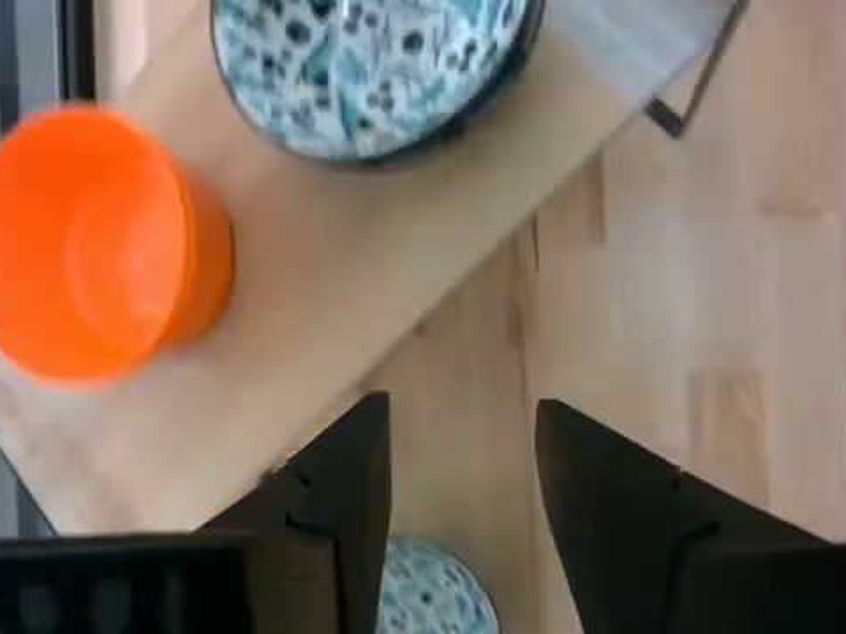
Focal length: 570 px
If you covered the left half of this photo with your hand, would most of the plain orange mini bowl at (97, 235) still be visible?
no

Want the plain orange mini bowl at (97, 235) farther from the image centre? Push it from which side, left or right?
right

